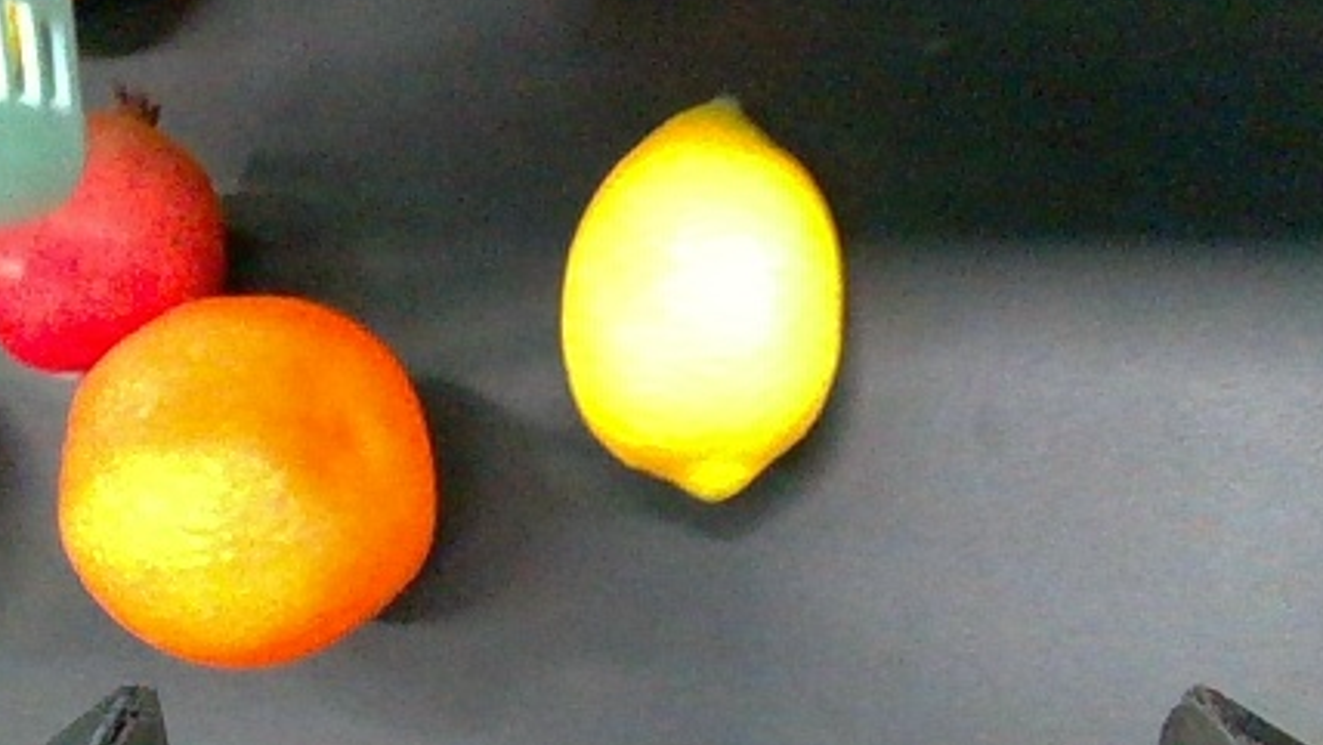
(1) How far is the lemon at pixel (700, 301) to the red pomegranate at pixel (88, 255) in millimeters? Just the number.
Solution: 170
(2) From this photo, how wide is the lemon in millimeters? Just the number.
Solution: 75
(3) What's the depth to the lemon in millimeters? Just the number.
Solution: 270
